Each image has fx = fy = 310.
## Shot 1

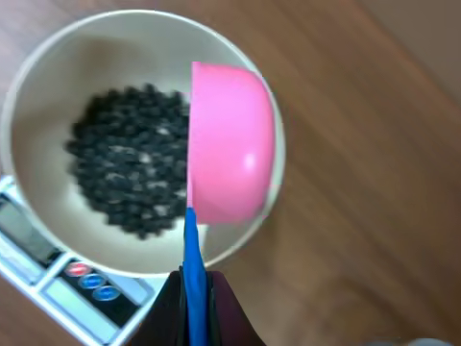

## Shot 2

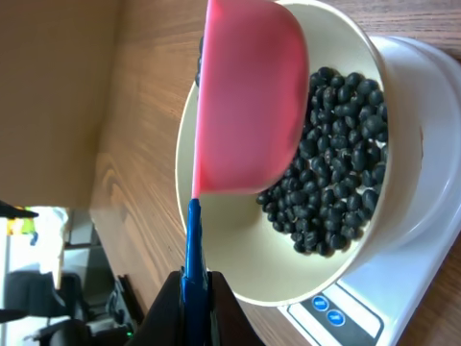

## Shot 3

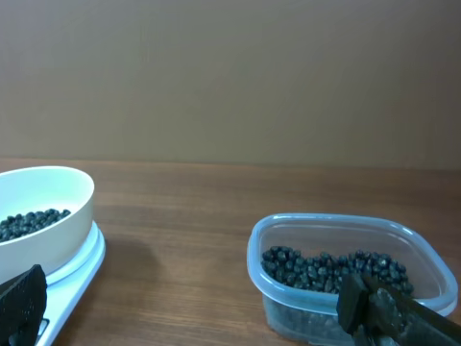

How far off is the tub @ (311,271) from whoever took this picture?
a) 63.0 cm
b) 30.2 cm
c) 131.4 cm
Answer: b
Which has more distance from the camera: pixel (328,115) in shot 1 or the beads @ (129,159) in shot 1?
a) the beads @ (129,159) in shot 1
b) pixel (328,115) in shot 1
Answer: b
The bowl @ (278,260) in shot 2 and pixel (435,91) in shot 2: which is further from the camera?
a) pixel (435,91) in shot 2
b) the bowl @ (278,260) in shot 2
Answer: b
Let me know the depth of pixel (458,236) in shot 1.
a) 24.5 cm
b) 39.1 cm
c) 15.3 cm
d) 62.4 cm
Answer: b
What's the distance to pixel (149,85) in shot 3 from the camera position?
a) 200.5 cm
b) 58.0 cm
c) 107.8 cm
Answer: b
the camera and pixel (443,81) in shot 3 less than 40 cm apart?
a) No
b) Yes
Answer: a
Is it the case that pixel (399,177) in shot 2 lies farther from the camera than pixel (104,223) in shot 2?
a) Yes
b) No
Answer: b
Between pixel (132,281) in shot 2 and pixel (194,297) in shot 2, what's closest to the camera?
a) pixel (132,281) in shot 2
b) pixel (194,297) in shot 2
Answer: b
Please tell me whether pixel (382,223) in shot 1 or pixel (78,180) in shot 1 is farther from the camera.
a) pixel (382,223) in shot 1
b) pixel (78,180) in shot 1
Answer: a
